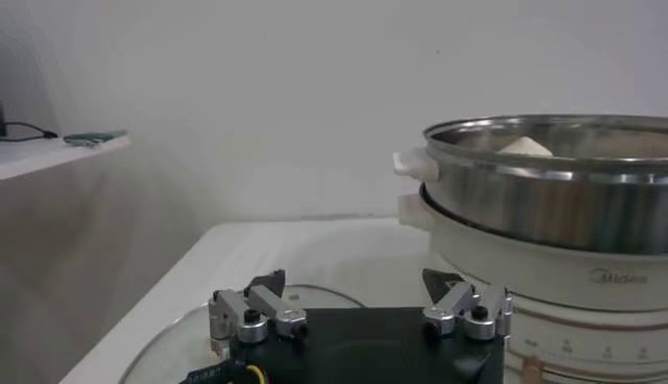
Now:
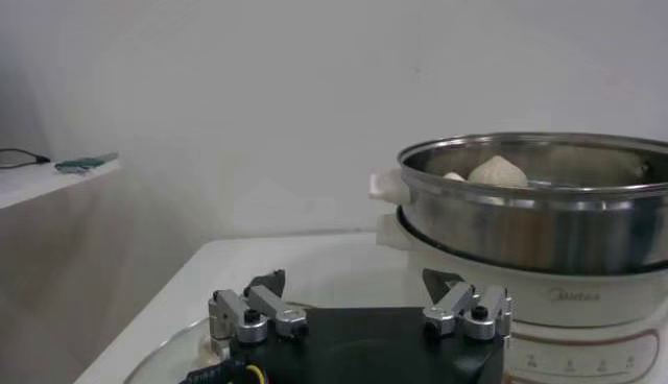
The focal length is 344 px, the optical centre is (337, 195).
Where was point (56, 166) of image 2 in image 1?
[65, 139]
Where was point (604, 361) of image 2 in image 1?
[645, 348]
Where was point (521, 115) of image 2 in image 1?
[543, 100]
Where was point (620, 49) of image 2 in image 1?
[653, 32]
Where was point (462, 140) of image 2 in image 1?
[490, 121]
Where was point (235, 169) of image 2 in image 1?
[246, 150]
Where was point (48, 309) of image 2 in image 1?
[53, 289]
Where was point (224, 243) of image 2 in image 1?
[233, 226]
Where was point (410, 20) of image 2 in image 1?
out of view
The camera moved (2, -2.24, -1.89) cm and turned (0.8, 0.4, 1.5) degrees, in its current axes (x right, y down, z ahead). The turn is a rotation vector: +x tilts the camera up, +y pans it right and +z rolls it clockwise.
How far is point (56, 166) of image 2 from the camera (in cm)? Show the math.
In image 1: (65, 139)
Lens distortion: small
Corrected for the turn = (65, 139) rotated by (-0.8, -0.4, -1.5) degrees = (60, 151)
Disparity in y = 151 − 166 = -15 px
Pixels from centre = 151 − 195 = -44 px
Depth = (focal length × move down − pixels from centre × move ahead) ÷ disparity = (344 × (-2.24) − (-44) × (-1.89)) ÷ (-15) = (-770.56 − 83.16) ÷ (-15) = -853.72 ÷ (-15) = 56.9 cm
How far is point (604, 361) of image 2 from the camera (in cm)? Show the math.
In image 1: (645, 348)
Lens distortion: small
Corrected for the turn = (645, 348) rotated by (-0.8, -0.4, -1.5) degrees = (647, 345)
Disparity in x = 647 − 604 = 43 px
Pixels from centre = 647 − 337 = 310 px
Depth = (focal length × move right − pixels from centre × move ahead) ÷ disparity = (344 × 2 − 310 × (-1.89)) ÷ 43 = (688 − (-585.9)) ÷ 43 = 1273.9 ÷ 43 = 29.6 cm
